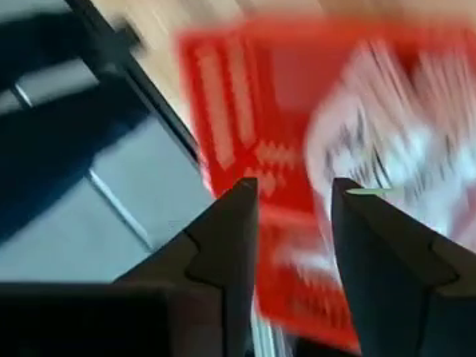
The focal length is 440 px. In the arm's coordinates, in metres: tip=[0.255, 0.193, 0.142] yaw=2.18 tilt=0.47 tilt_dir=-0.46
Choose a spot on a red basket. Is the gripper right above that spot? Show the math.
Red basket: pixel (264, 63)
Where the gripper would land: (373, 46)
Gap right in the image ≈ -0.069 m
Gap up in the image ≈ -0.042 m
Image right, in the arm's axes = (cos(yaw), sin(yaw)) = (cos(2.18), sin(2.18)) = (-0.572, 0.820)
Image up, in the arm's axes = (-sin(yaw), cos(yaw)) = (-0.820, -0.572)
Move = gap right × image right + gap up × image up = -0.069 × (-0.572, 0.820) + (-0.042) × (-0.820, -0.572) = (0.074, -0.033) m
Goal = tip + move = (0.255, 0.193) + (0.074, -0.033) = (0.329, 0.160) m
Distance to move = √(0.074² + (-0.033)²) = 0.081 m
Lined up (within 0.02 m)? 0.081 ≥ 0.02, so no
